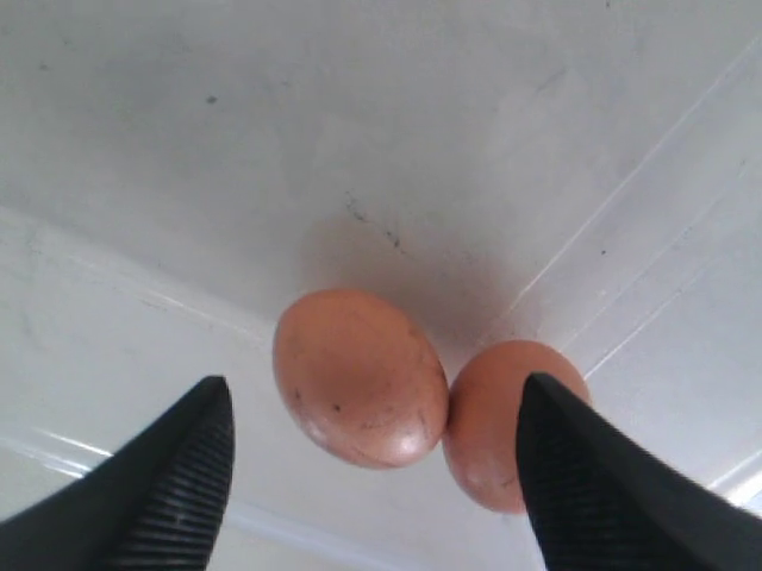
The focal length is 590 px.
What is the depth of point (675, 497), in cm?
7.4
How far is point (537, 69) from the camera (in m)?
0.150
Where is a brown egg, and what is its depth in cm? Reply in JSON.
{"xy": [485, 395], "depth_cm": 15.3}
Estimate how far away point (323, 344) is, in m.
0.144
